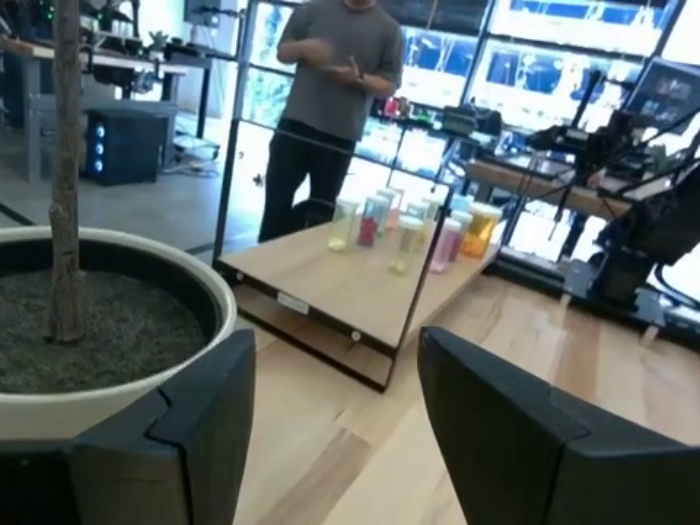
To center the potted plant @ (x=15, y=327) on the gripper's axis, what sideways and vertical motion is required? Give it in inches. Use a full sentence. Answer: The alignment correction needed for the potted plant @ (x=15, y=327) in the gripper's frame is 4.7 in to the left and 1.1 in down.
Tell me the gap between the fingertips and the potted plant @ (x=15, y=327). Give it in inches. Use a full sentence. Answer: The distance separating the potted plant @ (x=15, y=327) from the fingertips is 5.5 in.
